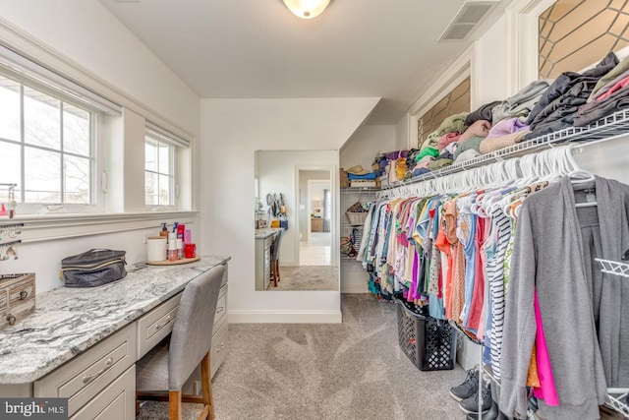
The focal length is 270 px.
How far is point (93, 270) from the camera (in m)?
1.41
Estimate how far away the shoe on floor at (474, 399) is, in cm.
163.0
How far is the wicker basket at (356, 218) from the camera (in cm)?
359.7
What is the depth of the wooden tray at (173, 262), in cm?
196.1
